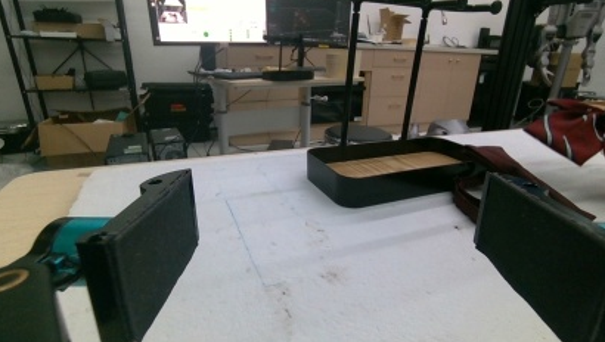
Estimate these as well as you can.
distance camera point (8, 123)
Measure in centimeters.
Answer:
242.0 cm.
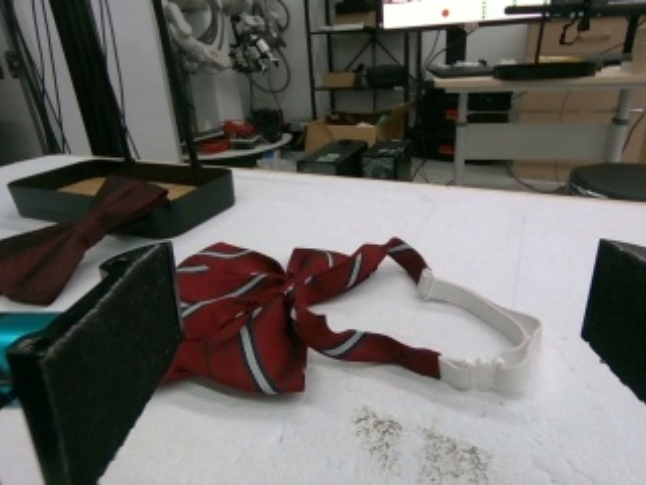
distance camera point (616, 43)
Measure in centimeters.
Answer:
196.1 cm.
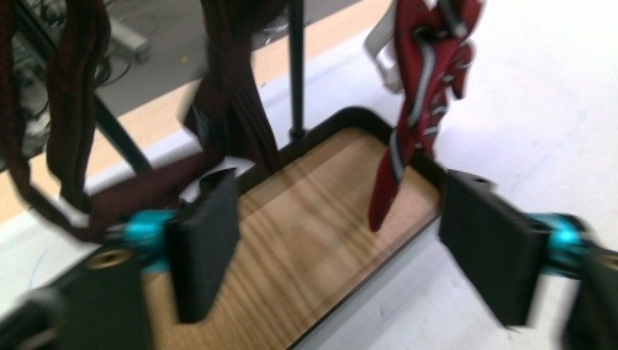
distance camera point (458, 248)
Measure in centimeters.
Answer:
9.5 cm.
